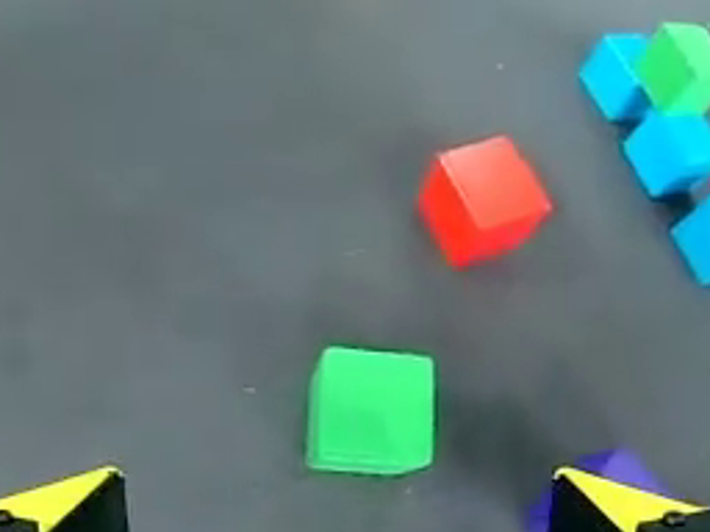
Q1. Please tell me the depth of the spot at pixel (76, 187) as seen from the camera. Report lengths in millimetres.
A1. 191 mm or so.

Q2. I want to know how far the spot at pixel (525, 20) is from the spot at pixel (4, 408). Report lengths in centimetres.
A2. It comes to 28.2 cm.

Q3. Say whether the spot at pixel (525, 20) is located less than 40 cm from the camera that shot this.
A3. Yes

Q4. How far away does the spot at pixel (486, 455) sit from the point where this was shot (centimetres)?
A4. Roughly 17.3 cm.

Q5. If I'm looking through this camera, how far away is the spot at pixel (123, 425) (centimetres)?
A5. Around 16.0 cm.

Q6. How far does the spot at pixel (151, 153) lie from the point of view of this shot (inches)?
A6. About 7.9 in from the camera.

